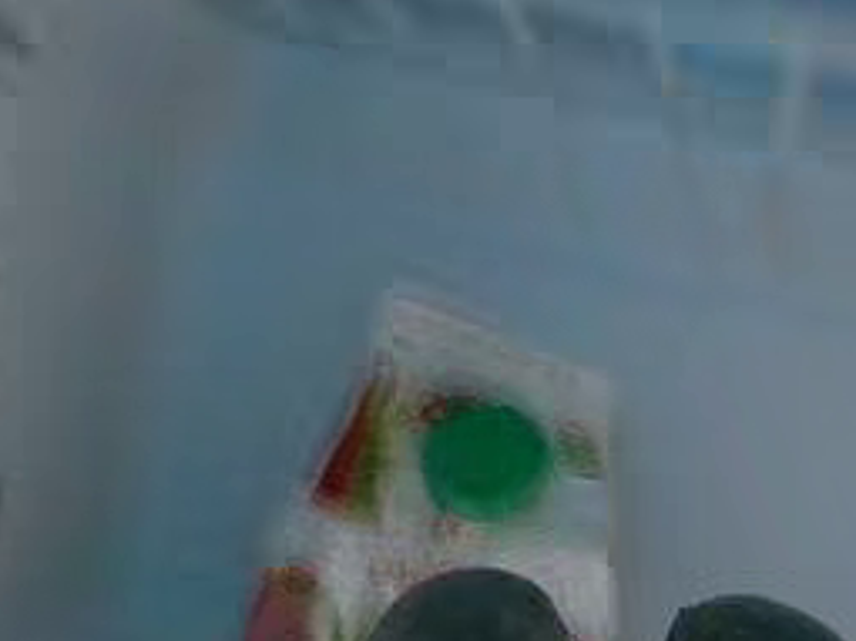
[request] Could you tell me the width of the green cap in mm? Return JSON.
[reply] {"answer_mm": 30}
